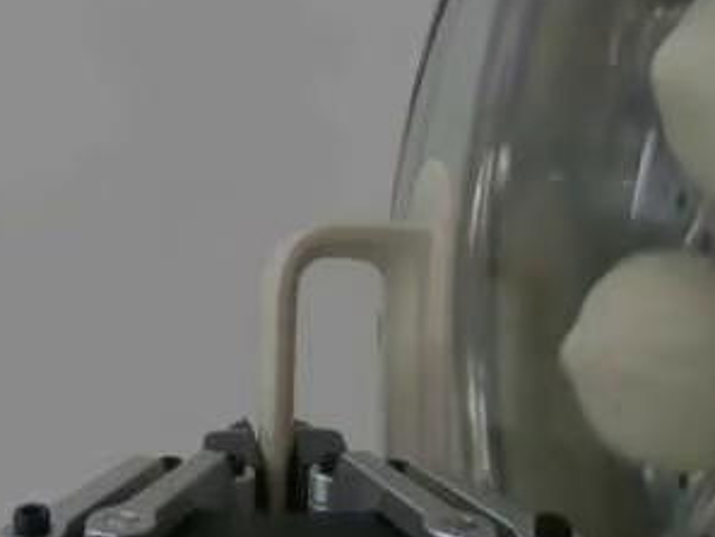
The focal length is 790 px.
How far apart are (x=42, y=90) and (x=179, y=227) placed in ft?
0.443

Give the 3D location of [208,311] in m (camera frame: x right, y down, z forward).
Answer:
(-0.102, 0.029, 0.530)

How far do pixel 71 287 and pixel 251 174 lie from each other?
0.146 metres

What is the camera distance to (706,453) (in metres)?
0.263

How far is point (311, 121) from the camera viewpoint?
0.544 metres

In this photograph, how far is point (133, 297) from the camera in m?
0.525

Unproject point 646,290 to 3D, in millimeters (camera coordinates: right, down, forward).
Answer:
(90, 7, 266)

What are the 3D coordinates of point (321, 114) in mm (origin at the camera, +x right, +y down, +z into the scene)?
(-26, -106, 544)

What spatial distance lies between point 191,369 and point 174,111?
17.7 centimetres

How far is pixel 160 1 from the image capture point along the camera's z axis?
20.51 inches

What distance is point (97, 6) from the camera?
0.518 m

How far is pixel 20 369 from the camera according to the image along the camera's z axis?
0.509 m

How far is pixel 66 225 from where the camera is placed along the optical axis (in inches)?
20.56

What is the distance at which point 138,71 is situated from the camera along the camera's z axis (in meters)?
0.526

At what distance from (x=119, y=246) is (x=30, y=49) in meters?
0.150

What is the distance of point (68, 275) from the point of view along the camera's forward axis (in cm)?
52.0

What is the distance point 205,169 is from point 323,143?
0.083 m

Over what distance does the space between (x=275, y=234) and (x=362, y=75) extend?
0.123 m
